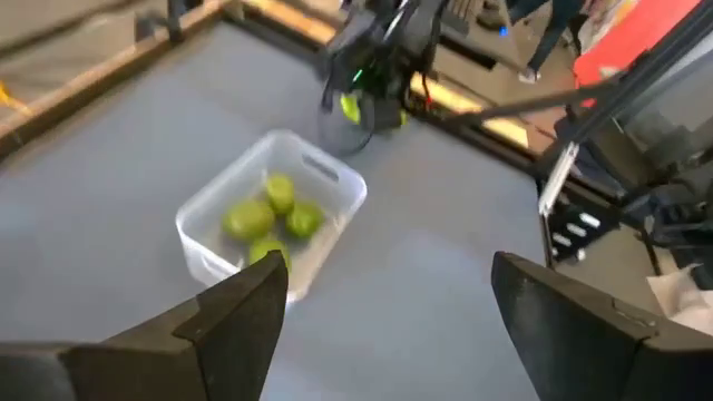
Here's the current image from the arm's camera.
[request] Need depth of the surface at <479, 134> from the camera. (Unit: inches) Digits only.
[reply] 31.3
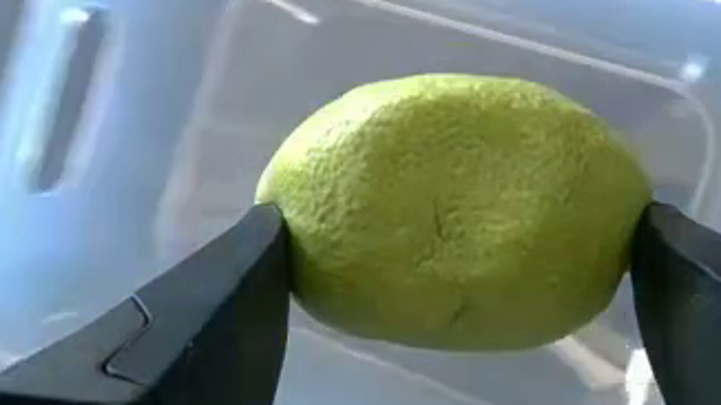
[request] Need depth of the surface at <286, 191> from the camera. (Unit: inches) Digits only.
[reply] 4.1
